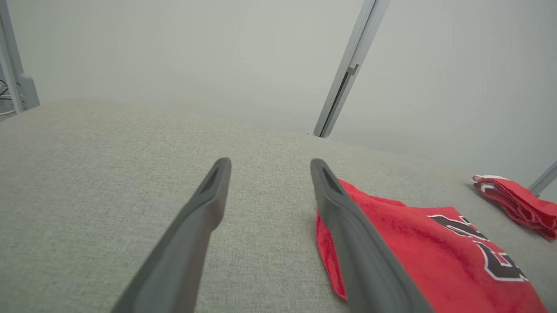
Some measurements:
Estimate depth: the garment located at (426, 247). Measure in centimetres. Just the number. 21.3
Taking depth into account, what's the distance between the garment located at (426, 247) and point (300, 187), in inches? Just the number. 5.9
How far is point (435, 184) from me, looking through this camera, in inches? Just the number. 15.8
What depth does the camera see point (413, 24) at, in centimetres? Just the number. 61.9
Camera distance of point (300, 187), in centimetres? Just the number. 28.8
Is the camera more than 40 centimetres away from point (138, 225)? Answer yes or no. no
